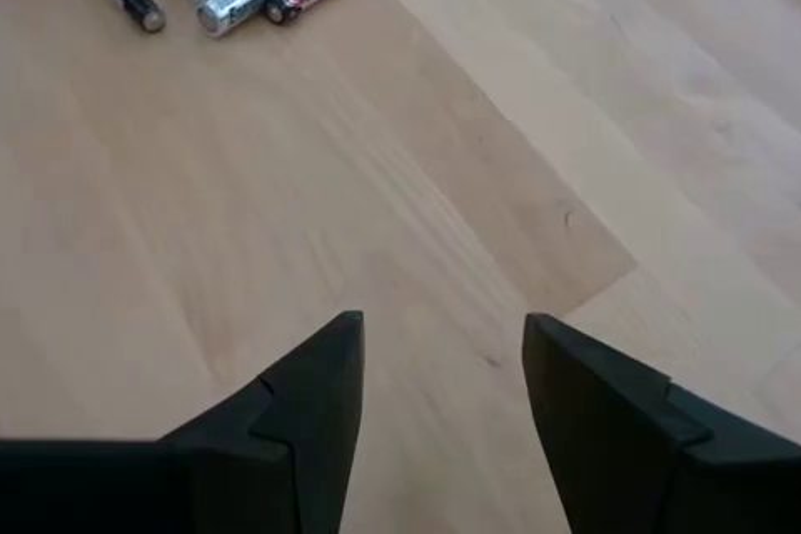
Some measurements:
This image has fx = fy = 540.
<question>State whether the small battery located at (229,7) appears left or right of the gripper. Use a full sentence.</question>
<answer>In the photo, the small battery located at (229,7) is found to the left of the gripper.</answer>
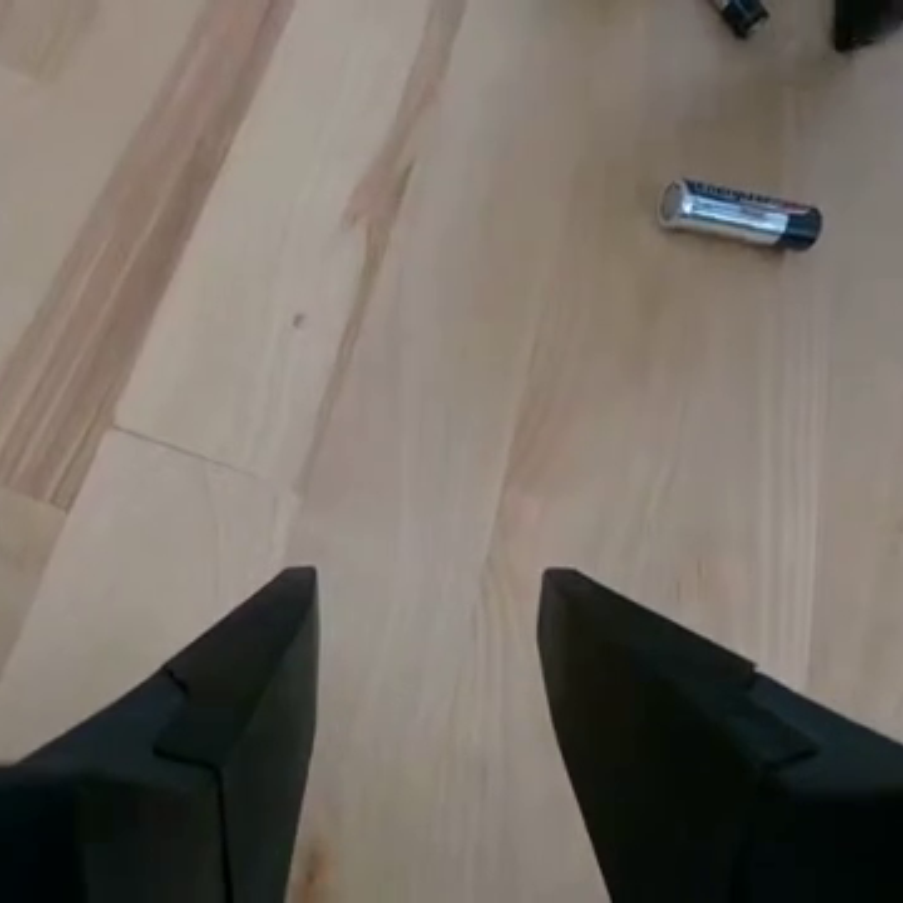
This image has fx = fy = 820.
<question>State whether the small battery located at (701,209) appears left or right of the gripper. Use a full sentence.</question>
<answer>In the photo, the small battery located at (701,209) is found to the right of the gripper.</answer>
